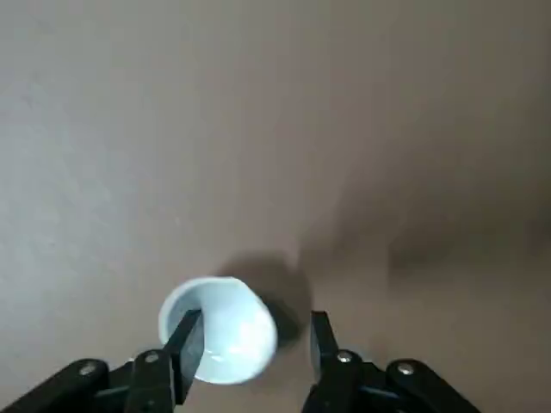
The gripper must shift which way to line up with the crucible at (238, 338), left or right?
Left.

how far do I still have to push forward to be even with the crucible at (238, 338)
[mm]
~41 millimetres.

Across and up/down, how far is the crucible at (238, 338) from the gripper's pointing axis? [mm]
14 millimetres to the left, then 29 millimetres down.

